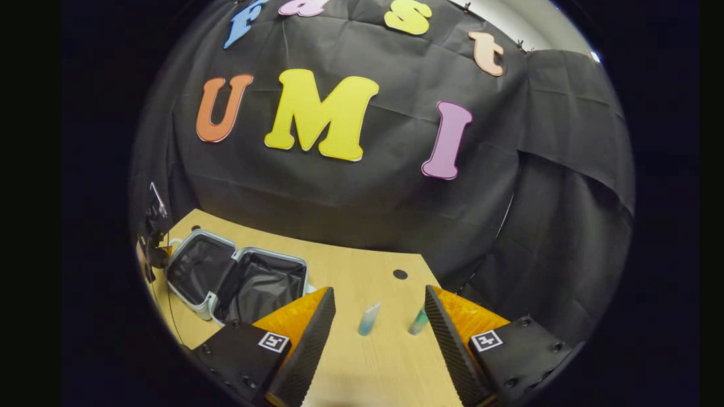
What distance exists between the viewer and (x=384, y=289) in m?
0.652

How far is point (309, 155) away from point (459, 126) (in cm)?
55.5

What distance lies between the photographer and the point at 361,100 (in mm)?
663

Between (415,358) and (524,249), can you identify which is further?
(524,249)

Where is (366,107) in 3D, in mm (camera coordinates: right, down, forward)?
(12, -367, 676)

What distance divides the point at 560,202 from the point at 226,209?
56.14 inches

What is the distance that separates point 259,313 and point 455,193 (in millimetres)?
832

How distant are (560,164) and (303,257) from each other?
115.2 centimetres

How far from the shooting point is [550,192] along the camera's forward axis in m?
0.705

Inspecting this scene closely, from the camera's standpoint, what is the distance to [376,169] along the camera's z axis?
74.2cm

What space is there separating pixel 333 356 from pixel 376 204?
1.936ft

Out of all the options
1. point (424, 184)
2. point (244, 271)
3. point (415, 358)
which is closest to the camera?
point (415, 358)

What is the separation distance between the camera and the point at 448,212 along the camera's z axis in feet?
2.818

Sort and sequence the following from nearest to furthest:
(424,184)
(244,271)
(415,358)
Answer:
1. (415,358)
2. (244,271)
3. (424,184)

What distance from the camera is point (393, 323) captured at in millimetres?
512

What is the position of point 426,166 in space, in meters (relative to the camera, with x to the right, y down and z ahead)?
(0.231, -0.151, 0.750)

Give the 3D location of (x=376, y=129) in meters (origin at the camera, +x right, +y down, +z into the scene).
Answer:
(0.048, -0.288, 0.703)

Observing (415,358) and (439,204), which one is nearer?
(415,358)

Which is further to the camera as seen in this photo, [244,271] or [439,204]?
[439,204]

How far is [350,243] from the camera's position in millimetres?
863

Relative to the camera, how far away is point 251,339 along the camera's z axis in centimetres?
6.6

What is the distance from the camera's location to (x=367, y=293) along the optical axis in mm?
620

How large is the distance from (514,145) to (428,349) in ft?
3.315
